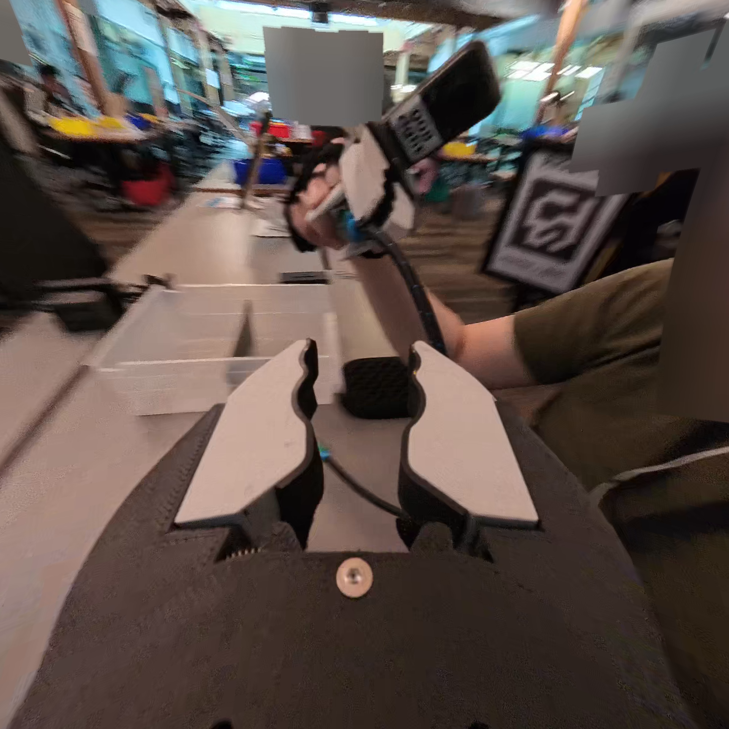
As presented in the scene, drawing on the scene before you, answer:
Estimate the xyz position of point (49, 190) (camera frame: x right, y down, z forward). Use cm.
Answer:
(-382.6, -212.2, 372.0)

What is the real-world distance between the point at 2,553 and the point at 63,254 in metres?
0.923

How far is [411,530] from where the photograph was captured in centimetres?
32.1

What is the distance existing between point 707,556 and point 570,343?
21.7 centimetres

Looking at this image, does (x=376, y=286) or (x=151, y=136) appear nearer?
(x=376, y=286)

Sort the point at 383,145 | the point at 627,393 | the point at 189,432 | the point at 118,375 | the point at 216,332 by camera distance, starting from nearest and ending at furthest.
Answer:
the point at 189,432
the point at 383,145
the point at 627,393
the point at 118,375
the point at 216,332

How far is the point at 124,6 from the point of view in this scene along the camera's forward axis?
4234 mm

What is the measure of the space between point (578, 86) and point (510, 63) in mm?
1066

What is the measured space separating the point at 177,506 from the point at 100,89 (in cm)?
652.4

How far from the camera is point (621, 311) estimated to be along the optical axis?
1.095ft

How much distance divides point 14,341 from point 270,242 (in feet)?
2.406

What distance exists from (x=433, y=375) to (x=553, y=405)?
387 millimetres

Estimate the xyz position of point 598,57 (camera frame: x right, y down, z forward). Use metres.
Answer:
(3.312, -4.355, 4.334)

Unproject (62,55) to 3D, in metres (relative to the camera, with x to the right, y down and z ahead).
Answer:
(-3.855, -3.952, 3.909)

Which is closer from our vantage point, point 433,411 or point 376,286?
point 433,411

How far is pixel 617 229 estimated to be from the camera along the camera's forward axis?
2.090 feet

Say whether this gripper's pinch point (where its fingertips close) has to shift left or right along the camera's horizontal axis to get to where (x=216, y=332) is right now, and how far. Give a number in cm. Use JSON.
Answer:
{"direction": "left", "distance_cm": 27.4}

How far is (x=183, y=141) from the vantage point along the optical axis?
473.9 centimetres

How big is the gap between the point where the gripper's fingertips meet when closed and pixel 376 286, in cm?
24.0

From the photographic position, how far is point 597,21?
419.9 cm

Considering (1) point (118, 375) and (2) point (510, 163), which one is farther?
(2) point (510, 163)

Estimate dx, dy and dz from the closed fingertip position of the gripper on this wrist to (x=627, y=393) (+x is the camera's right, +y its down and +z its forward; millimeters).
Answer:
(279, 39, 180)

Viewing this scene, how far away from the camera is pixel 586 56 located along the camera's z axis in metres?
4.380

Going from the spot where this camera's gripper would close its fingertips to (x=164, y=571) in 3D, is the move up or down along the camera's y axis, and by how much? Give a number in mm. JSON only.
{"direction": "down", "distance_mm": 44}

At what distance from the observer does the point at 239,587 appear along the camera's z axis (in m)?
0.048

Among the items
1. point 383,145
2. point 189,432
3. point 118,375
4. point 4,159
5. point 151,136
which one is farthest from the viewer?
point 151,136

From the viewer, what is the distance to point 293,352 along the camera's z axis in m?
0.116
